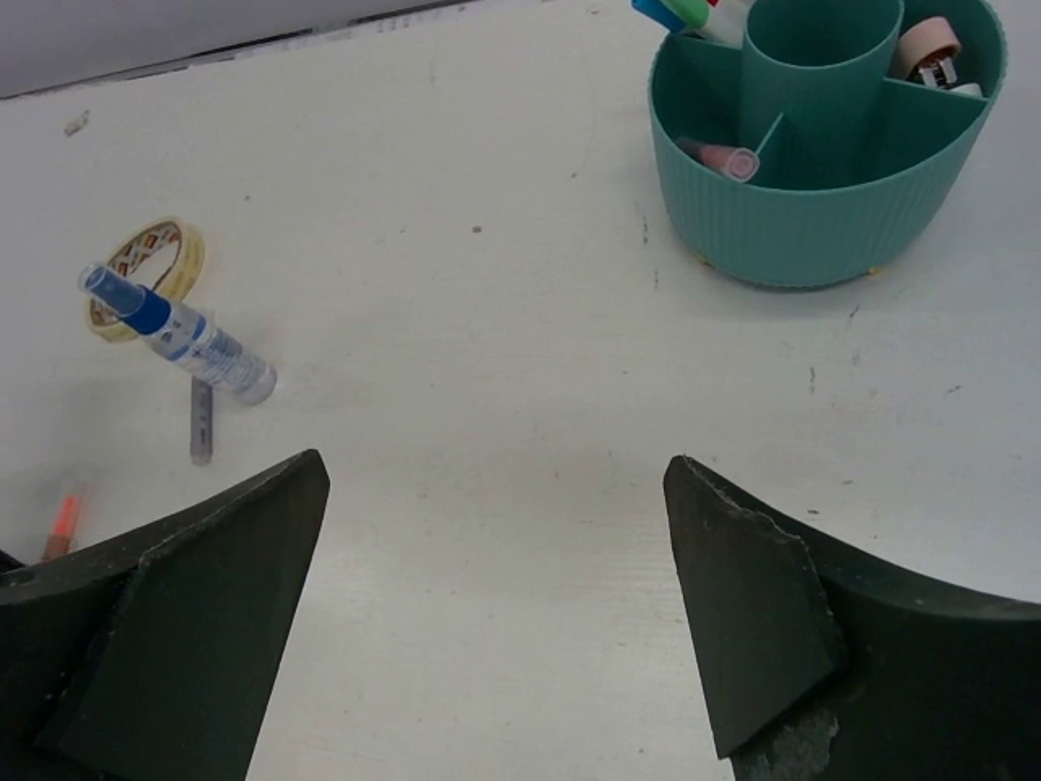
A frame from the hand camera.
Figure out the length of the blue-capped bottle. (Unit: millimetres) Approx. 128 mm
Grasp planning: width of the blue-capped bottle, in millimetres? Approx. 30 mm
Would you say the teal organiser or the blue-capped bottle is farther from the camera? The blue-capped bottle
